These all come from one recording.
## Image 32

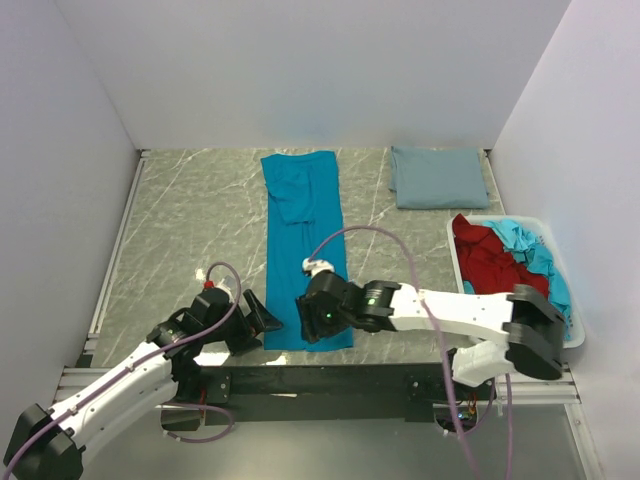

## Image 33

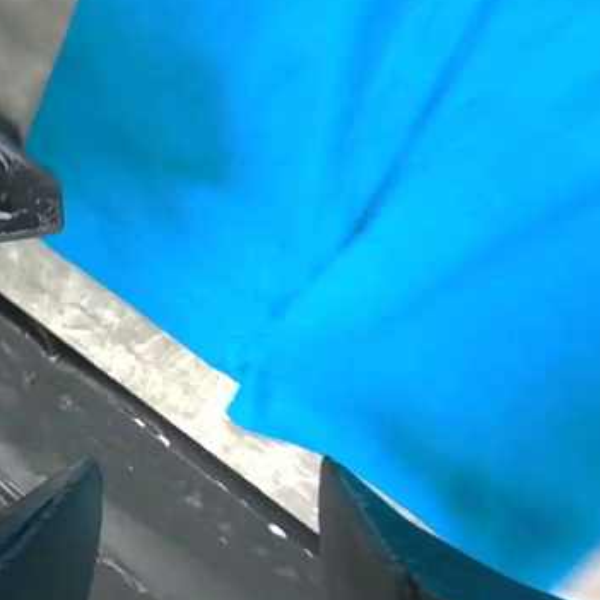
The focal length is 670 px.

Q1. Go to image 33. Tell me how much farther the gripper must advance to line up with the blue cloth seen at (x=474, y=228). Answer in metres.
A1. 0.070 meters.

